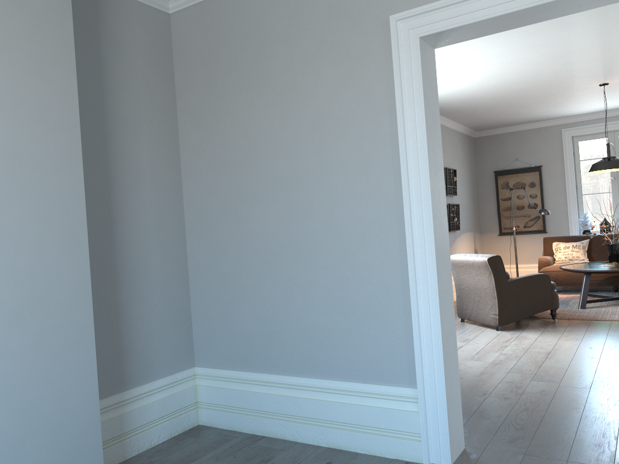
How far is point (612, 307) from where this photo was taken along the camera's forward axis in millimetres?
6370

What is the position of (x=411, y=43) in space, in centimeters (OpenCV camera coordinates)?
(50, -90, 260)

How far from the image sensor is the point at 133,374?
306cm

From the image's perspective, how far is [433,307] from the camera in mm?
2588

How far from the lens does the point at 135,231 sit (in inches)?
124

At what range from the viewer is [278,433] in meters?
3.08

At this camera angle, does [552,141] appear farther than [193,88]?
Yes

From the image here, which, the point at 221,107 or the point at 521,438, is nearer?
the point at 521,438

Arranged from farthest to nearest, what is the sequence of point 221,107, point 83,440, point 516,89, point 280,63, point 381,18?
1. point 516,89
2. point 221,107
3. point 280,63
4. point 381,18
5. point 83,440

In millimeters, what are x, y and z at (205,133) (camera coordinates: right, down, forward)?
(-654, -594, 3361)

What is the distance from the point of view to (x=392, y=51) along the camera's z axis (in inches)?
104

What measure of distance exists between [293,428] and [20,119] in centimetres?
209

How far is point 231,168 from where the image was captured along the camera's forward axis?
3.26 metres

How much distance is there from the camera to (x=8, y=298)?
2221 mm

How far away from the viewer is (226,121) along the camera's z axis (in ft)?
10.7

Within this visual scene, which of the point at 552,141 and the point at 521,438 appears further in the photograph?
the point at 552,141

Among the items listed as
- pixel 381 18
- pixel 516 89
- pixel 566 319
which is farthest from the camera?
pixel 516 89

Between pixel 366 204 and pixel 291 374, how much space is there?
1080 millimetres

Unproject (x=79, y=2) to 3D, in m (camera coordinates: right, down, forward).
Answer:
(-1.25, -1.23, 2.92)

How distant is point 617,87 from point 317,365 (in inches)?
240

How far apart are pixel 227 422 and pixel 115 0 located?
260cm

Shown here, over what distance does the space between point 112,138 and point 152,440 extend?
5.73 ft

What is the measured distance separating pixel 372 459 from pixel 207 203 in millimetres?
1763
